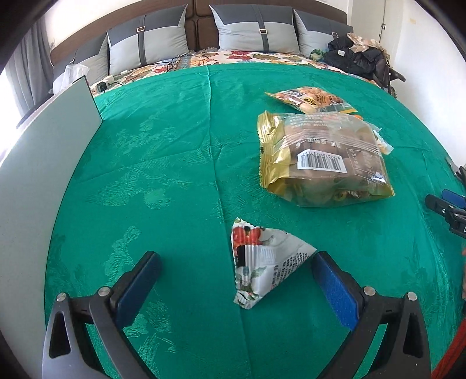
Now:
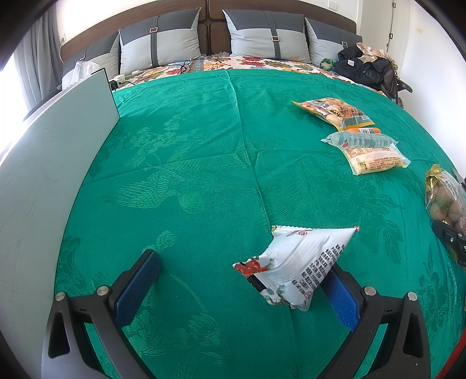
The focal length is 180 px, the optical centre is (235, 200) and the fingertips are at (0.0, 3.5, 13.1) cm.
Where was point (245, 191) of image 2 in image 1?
[203, 186]
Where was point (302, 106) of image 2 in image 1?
[275, 97]
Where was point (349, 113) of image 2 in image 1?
[326, 101]
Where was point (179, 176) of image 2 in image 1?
[147, 174]
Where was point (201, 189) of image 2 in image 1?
[164, 185]
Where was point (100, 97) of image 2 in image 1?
[81, 105]
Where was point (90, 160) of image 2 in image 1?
[74, 163]
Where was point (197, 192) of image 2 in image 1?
[160, 188]
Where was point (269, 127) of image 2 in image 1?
[238, 120]
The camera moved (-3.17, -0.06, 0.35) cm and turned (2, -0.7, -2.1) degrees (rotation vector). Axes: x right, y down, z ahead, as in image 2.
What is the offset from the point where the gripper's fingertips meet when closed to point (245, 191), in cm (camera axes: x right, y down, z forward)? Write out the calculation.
Same point in image 1: (203, 186)
Lens distortion: small
Corrected for the turn = (203, 186) rotated by (-2, 0.7, 2.1) degrees = (206, 191)
Disparity in x = 206 − 245 = -39 px
Pixels from centre = 206 − 235 = -29 px
Depth = (focal length × move right − pixels from centre × move ahead) / disparity = (180 × (-3.17) − (-29) × 0.35) / (-39) = (-570.6 − (-10.15)) / (-39) = -560.45 / (-39) = 14.4 cm
Right of the camera = (x − centre x) × depth / focal length = (245 − 235) × 14.4 / 180 = 0.8 cm
Down from the camera = (y − centre y) × depth / focal length = (191 − 200) × 14.4 / 180 = -0.7 cm
From the fingertips = (right, down, depth) − fingertips = (0.8, -0.7, 14.4) − (0.0, 3.5, 13.1) = (0.8, -4.2, 1.3) cm
If I closed now, would that point be between the fingertips? no
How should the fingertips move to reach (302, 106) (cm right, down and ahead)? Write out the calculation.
Same point in image 1: (275, 97)
Lens distortion: too large to triangulate
Depth by eye ≈ 22.2 cm
Right of the camera ≈ 9.7 cm
Down from the camera ≈ -13.5 cm
From the fingertips = (right, down, depth) − fingertips = (9.7, -13.5, 22.2) − (0.0, 3.5, 13.1) = (9.7, -17.0, 9.1) cm
If I closed now, would that point be between the fingertips? no
